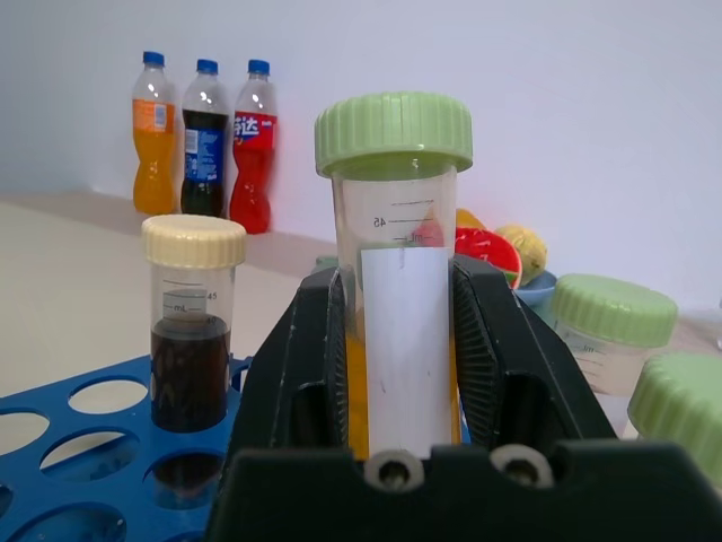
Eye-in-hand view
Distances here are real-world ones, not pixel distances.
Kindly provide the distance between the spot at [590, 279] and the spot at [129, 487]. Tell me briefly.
16.3cm
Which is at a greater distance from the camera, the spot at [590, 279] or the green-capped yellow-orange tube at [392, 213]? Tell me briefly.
The spot at [590, 279], by depth.
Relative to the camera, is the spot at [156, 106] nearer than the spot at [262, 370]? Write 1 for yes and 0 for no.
0
